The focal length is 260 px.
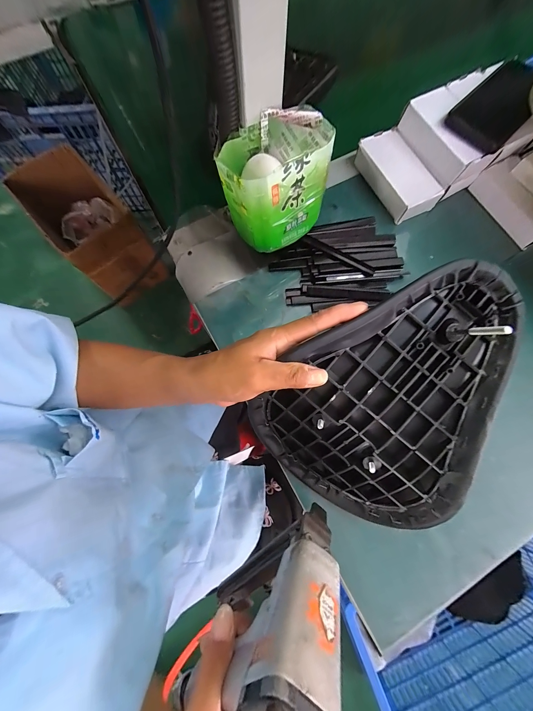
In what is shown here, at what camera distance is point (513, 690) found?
68.2 centimetres

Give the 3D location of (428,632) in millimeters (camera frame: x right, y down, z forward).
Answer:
(541, 924, 863)

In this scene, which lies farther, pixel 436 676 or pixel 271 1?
pixel 436 676

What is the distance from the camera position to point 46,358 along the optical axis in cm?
22.7

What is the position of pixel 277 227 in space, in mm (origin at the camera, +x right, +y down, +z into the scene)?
(12, -139, 282)

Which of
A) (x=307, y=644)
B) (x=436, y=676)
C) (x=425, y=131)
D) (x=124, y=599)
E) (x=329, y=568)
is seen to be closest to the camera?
(x=307, y=644)

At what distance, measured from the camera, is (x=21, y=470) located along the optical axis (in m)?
0.183

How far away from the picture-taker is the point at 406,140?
0.381m

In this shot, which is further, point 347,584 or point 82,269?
point 82,269

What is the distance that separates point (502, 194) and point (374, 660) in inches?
50.50

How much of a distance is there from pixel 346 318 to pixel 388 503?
0.179 m

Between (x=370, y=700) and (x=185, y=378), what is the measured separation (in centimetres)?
160.6

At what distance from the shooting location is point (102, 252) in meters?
0.827

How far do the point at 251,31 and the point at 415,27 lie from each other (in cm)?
149.6

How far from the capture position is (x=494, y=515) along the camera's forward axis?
11.20 inches

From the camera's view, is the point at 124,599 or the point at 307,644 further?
the point at 124,599

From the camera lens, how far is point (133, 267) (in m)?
0.983

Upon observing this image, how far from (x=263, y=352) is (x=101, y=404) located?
0.662 ft

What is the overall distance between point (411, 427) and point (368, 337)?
0.091 metres

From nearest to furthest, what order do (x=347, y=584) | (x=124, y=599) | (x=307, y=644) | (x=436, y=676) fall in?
1. (x=307, y=644)
2. (x=124, y=599)
3. (x=347, y=584)
4. (x=436, y=676)

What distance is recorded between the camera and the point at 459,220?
0.415 meters

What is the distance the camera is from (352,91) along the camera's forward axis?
1153 mm

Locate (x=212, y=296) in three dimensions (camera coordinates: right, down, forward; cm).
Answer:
(-7.2, -7.8, 34.2)
